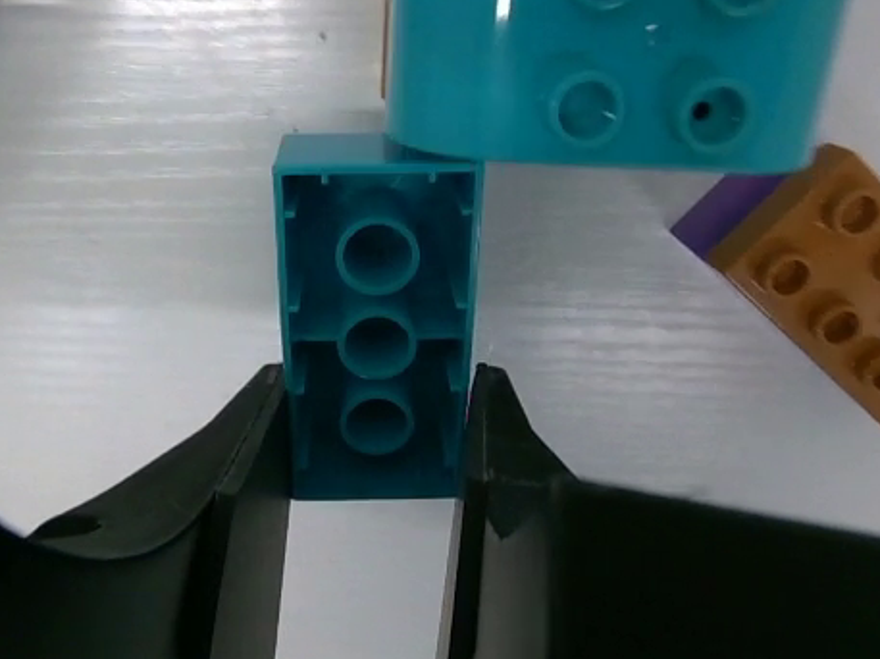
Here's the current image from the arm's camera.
Prompt: How far forward is the orange-brown lego at (832,259), measured from the fingertips along where the gripper points in metres?
Response: It's 0.016 m.

Prompt: Is the teal studded plastic brick at (374,216) within a radius of 0.03 m around the gripper fingertips? Yes or no?
Response: No

Prompt: Is the closest approach of the TCP's axis to the orange-brown lego at (832,259) within 0.04 m? Yes or no?
Response: No

